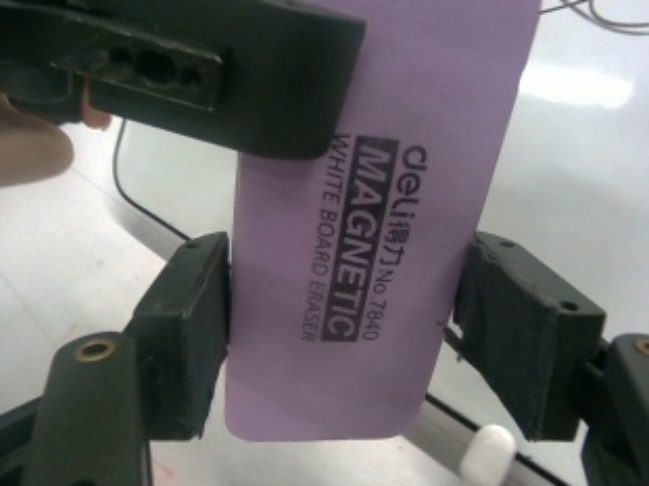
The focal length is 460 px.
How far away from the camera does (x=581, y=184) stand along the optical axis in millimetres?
148

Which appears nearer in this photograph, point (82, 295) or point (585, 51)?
point (585, 51)

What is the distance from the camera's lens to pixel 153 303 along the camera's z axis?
7.0cm

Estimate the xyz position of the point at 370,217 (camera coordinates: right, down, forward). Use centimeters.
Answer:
(0.9, -0.5, 8.6)

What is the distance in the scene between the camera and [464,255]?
93 millimetres

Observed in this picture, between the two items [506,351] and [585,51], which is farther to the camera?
[585,51]

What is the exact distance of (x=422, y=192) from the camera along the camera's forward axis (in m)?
0.085

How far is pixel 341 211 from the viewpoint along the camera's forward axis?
0.085 meters

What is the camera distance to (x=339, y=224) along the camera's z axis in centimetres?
8.6

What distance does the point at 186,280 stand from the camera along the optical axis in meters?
0.077

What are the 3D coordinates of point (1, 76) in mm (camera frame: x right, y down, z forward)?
(-48, -25, 64)

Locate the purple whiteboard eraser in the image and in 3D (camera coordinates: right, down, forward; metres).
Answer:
(374, 199), at (0.009, -0.008, 0.084)

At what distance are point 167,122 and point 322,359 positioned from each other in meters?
0.056

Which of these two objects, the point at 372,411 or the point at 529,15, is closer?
the point at 529,15

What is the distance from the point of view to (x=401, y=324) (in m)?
0.096

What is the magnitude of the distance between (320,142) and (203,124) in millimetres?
21

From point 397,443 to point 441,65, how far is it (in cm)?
15.8

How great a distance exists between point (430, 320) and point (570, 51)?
115 mm
